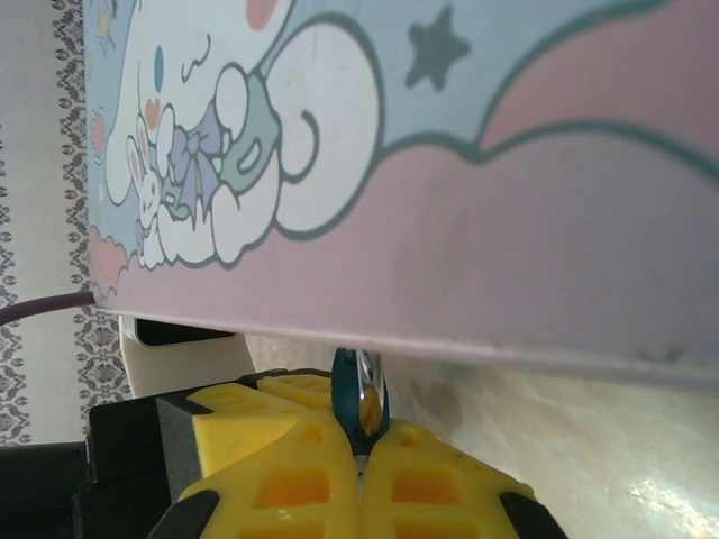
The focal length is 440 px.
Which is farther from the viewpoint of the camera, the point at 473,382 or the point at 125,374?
the point at 125,374

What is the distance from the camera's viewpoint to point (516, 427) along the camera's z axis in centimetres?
13.9

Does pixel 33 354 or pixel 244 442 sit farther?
pixel 33 354

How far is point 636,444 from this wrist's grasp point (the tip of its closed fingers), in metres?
0.07

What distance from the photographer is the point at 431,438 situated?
0.08 m

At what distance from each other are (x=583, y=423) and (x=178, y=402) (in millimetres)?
113

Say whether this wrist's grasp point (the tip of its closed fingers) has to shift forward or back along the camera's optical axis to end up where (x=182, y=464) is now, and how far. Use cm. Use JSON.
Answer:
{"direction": "forward", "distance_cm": 2.7}

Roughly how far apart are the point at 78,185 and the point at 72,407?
32.7cm

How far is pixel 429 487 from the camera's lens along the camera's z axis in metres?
0.07

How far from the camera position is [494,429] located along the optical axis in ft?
0.49

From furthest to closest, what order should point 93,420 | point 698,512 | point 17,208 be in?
1. point 17,208
2. point 93,420
3. point 698,512

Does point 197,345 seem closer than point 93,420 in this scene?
No

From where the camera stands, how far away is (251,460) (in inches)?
2.85

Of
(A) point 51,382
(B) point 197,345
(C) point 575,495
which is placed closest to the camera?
(C) point 575,495

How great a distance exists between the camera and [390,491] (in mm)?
65

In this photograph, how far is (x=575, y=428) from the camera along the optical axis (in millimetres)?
118

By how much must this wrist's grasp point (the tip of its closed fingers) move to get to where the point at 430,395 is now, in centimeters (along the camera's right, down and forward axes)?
(2.9, 1.6, 9.3)

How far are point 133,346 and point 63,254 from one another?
54.3cm

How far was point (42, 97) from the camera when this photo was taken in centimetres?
57.0

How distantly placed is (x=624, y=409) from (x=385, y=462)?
0.07m

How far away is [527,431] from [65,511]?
183 millimetres

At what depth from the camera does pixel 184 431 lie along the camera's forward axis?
0.386ft

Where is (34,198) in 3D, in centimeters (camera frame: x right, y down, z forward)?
(-43.7, -10.2, 58.7)

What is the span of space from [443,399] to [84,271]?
2.039ft

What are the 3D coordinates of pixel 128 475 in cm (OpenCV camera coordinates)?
(-7.6, 6.6, 14.3)

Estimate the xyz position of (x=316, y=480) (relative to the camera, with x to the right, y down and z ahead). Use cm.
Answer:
(-0.7, 3.3, 6.9)

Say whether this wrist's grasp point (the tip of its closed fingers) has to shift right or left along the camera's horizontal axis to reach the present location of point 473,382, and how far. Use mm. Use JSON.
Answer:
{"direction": "right", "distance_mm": 40}
